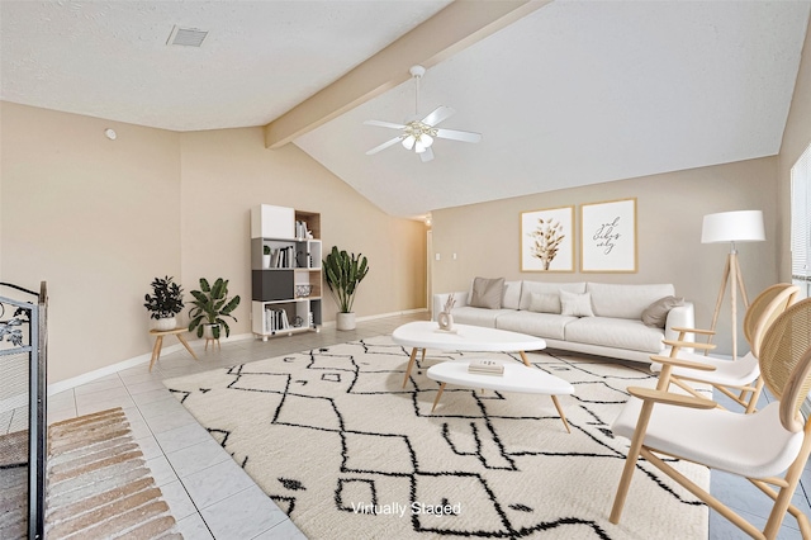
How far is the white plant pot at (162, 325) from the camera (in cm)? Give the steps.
Edges: (151, 325), (177, 323)
Real span ≈ 27.5 cm
Span in pixels = sqrt((177 - 151)^2 + (325 - 323)^2) = 26 px
Focal length ≈ 350 px
Distance = focal length * real span / span in pixels = 350 * 27.5 / 26 = 370.2 cm
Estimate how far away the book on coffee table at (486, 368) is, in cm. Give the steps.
Edges: (468, 366), (504, 368)
Real span ≈ 24.1 cm
Span in pixels = sqrt((504 - 468)^2 + (368 - 366)^2) = 36 px
Distance = focal length * real span / span in pixels = 350 * 24.1 / 36 = 234.3 cm
